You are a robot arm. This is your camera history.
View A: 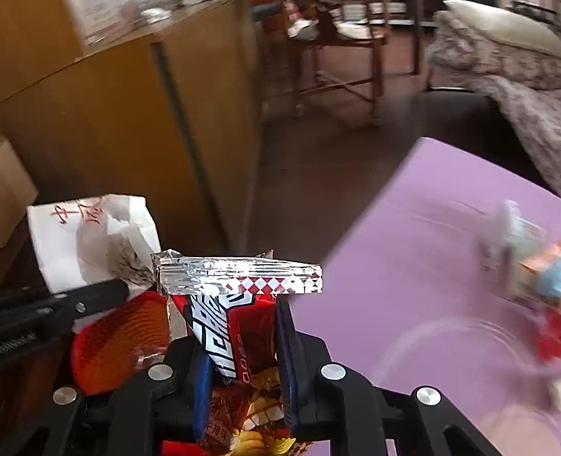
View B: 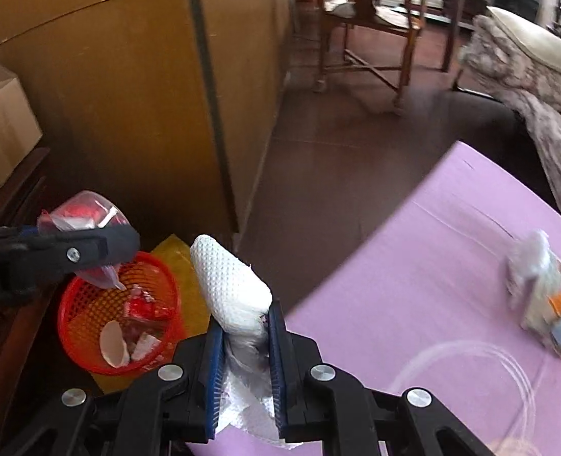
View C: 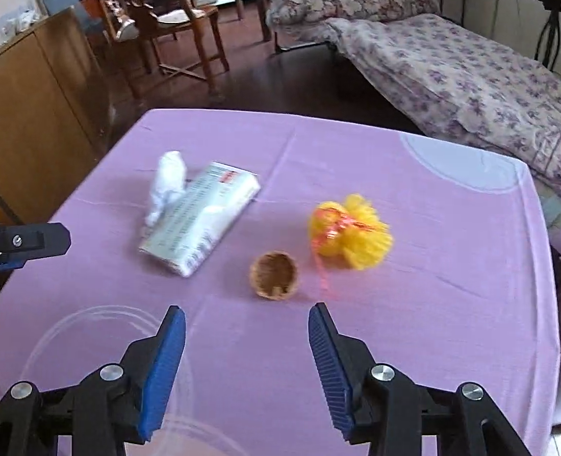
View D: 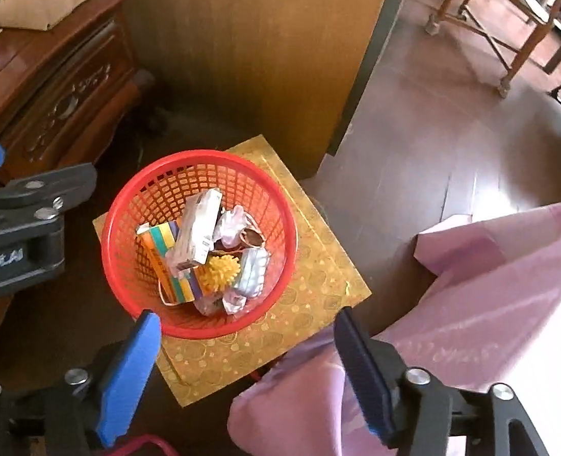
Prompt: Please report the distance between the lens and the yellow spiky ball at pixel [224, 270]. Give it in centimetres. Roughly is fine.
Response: 36 cm

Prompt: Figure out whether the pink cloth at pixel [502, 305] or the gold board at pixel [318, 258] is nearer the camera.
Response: the pink cloth

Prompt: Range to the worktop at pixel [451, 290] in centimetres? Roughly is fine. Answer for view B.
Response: 26 cm

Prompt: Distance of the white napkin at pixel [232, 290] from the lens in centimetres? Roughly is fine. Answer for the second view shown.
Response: 11 cm

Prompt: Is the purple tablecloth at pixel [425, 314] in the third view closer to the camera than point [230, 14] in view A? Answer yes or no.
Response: yes

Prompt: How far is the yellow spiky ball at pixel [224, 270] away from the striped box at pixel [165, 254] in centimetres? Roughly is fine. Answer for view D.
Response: 8 cm

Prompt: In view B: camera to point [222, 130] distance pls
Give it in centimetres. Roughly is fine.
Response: 57 cm

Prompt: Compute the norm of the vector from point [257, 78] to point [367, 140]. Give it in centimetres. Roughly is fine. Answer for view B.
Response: 59 cm

